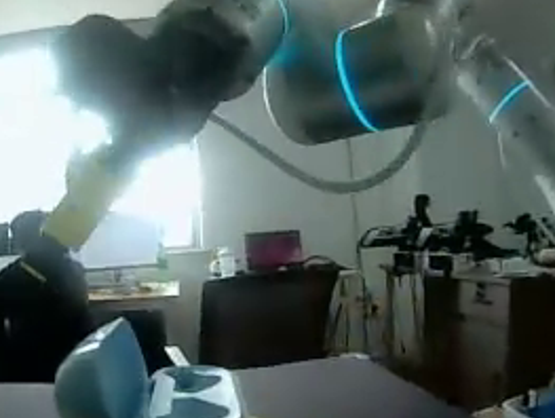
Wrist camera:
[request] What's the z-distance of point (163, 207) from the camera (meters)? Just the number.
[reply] 2.684
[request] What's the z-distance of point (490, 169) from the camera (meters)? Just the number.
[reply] 3.001
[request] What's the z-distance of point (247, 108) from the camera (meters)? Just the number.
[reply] 2.914
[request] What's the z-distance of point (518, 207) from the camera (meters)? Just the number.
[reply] 2.938
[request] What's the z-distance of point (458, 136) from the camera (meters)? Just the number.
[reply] 2.997
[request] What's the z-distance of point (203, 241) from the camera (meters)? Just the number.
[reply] 2.715
